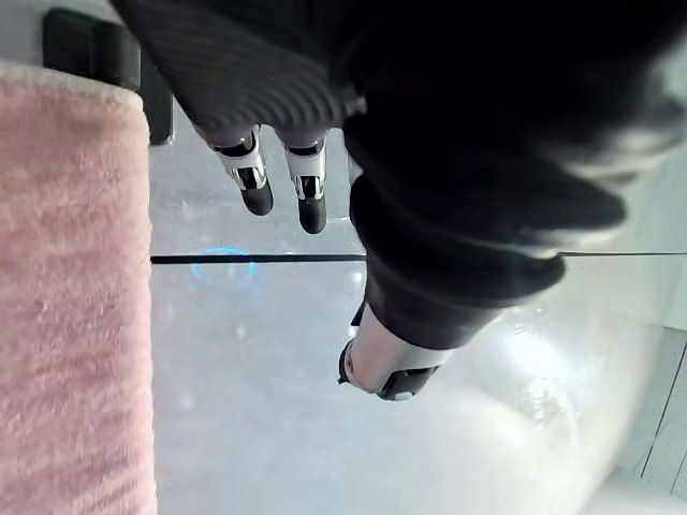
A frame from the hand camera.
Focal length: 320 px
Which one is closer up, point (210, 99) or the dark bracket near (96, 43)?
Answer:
Checking point (210, 99) against the dark bracket near (96, 43), the one with less depth is point (210, 99).
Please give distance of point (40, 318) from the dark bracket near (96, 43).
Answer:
The real-world distance between point (40, 318) and the dark bracket near (96, 43) is approximately 0.111 m.
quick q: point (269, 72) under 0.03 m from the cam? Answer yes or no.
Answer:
No.
